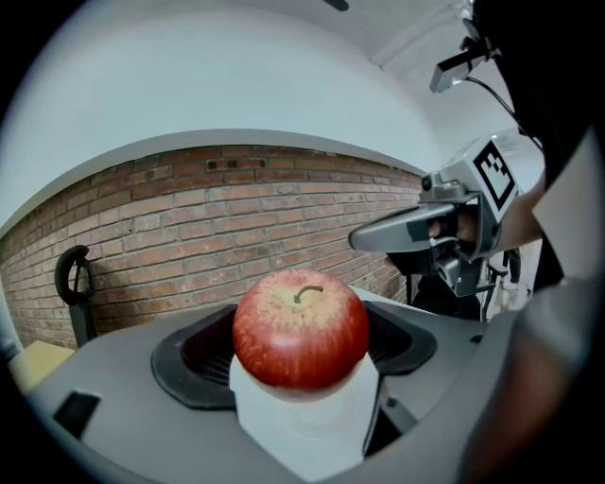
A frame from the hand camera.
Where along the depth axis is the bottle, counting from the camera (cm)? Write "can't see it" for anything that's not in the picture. can't see it
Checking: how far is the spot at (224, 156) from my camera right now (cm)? Depth: 45.4 cm.
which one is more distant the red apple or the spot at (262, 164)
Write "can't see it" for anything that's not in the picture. The spot at (262, 164).
